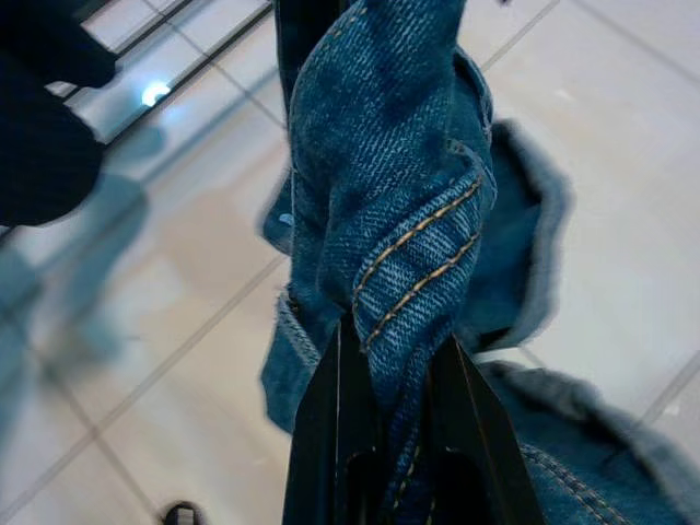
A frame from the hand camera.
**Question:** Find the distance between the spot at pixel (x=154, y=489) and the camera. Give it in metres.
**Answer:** About 0.655 metres

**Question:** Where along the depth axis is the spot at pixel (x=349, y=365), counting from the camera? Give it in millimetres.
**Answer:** About 78 millimetres

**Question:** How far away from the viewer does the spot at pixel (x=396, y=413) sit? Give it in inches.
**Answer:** About 2.9 inches

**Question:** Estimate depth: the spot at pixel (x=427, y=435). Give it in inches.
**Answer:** About 2.7 inches

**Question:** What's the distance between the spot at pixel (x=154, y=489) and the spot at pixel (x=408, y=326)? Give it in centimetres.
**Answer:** About 73.1 centimetres

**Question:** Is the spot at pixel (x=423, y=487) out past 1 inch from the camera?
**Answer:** Yes

